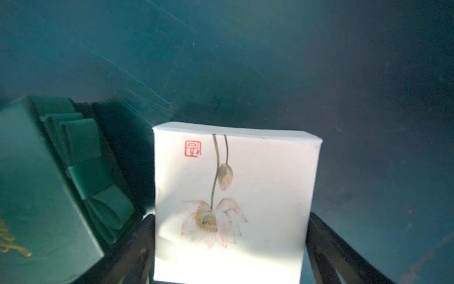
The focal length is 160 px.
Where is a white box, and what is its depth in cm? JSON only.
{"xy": [238, 243], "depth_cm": 8.2}
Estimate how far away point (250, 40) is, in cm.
9.6
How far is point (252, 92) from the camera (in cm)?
10.0
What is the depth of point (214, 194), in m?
0.08
